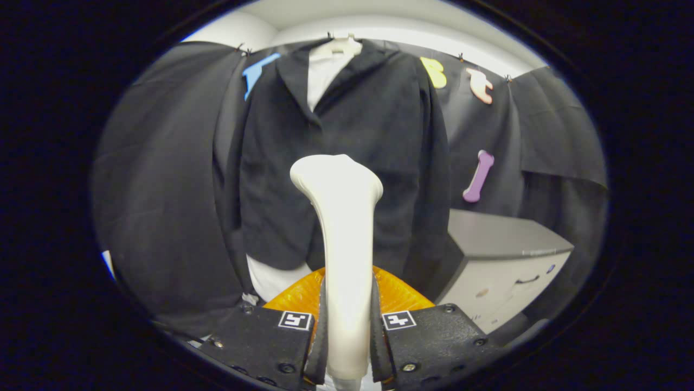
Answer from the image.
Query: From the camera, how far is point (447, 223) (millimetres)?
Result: About 288 mm
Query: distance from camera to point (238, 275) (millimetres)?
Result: About 943 mm
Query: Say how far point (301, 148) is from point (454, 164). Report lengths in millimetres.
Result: About 712 mm
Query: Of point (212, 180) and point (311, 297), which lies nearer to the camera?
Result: Point (311, 297)
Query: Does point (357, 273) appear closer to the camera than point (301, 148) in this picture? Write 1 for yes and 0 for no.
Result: 1
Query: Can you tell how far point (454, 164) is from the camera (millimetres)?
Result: About 705 mm
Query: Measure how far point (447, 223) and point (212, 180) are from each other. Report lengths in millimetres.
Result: About 1037 mm
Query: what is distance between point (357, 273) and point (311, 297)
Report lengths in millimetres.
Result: About 35 mm
